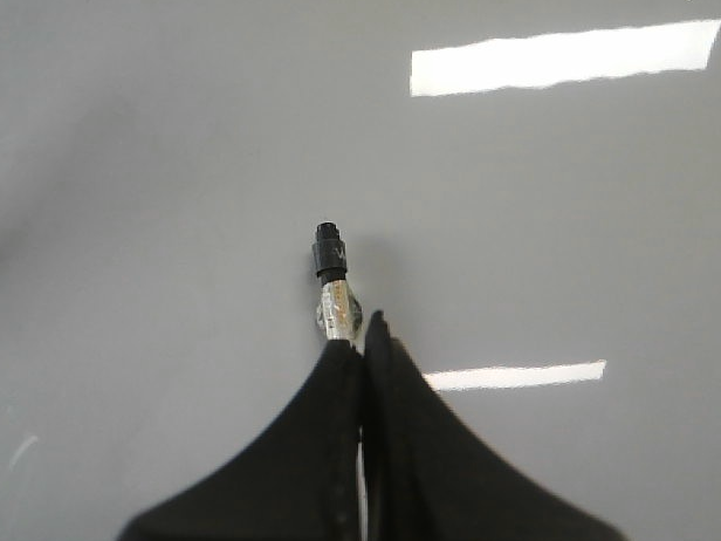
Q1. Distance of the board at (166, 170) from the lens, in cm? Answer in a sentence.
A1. From where the picture was taken, the board at (166, 170) is about 41.2cm away.

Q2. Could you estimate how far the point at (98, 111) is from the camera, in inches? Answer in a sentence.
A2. The range from the camera to the point at (98, 111) is 16.8in.

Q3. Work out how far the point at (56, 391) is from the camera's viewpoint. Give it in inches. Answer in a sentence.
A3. The depth of the point at (56, 391) is 14.7in.

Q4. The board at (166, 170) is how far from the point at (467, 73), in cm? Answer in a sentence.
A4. From the point at (467, 73) to the board at (166, 170) it is 23.1cm.

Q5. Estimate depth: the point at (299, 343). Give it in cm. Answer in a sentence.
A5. Along the camera's viewing axis, the point at (299, 343) is 37.7cm out.

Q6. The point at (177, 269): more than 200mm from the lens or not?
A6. yes

